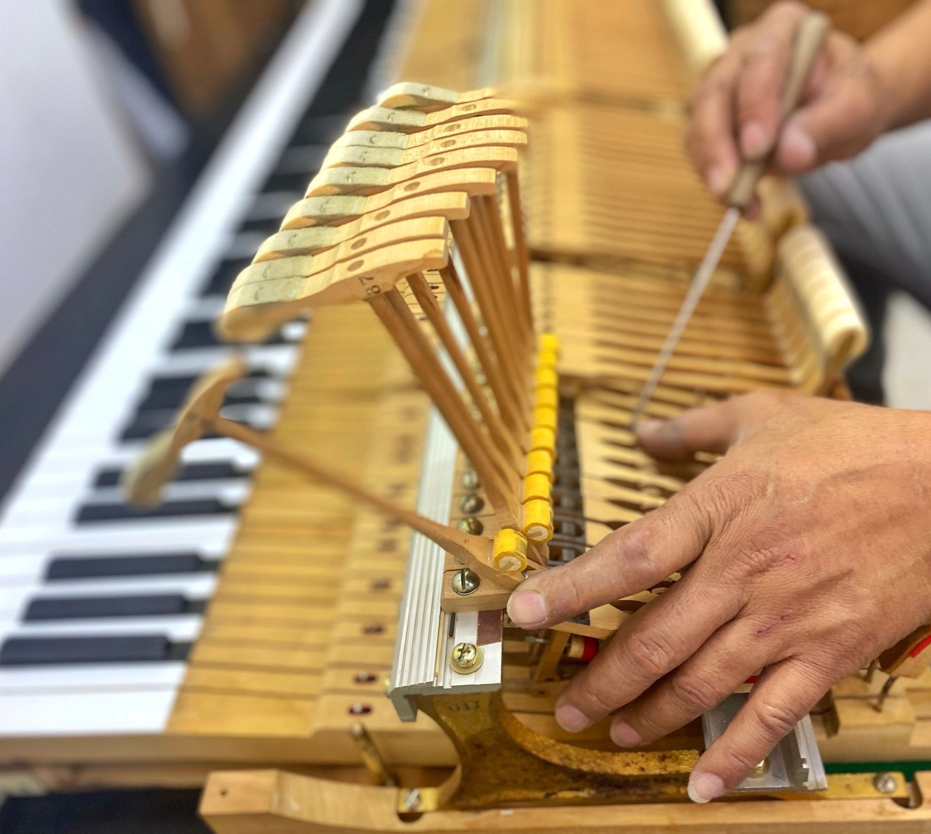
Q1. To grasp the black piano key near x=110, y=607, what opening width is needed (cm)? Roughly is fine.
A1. Close to 1 centimetre.

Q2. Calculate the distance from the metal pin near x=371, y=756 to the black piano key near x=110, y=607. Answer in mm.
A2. Somewhere around 172 millimetres.

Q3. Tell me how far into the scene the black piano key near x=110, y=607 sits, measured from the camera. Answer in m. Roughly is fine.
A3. Close to 0.48 metres.

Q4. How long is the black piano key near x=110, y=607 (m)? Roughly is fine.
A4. I'd put the black piano key near x=110, y=607 at 0.09 metres.

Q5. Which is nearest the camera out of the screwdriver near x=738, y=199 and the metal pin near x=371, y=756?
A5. It's the metal pin.

